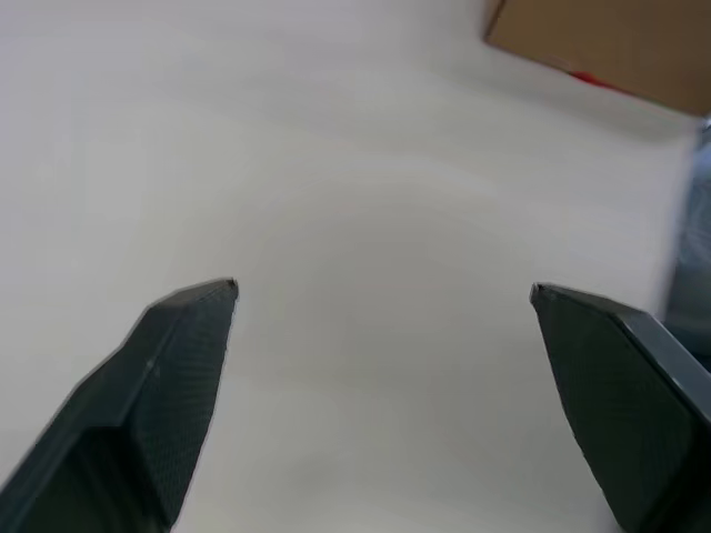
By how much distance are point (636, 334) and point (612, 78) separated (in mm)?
254

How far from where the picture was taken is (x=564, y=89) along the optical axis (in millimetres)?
261

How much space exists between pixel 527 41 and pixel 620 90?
0.219 ft

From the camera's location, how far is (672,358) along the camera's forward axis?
0.210 feet

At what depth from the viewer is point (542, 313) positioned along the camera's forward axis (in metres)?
0.097

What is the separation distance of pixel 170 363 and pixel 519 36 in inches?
10.58

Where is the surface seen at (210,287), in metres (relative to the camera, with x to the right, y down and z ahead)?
(-0.031, 0.004, 0.094)

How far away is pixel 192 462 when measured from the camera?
0.241 ft

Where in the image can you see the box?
(606, 46)

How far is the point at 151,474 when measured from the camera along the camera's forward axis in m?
0.060

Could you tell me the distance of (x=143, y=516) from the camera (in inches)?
2.48

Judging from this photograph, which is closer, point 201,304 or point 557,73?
point 201,304

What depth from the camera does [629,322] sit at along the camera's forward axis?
72 millimetres

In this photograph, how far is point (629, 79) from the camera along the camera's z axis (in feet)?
0.845

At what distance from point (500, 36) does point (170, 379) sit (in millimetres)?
266

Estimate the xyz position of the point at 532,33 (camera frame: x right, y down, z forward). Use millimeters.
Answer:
(103, -136, 251)
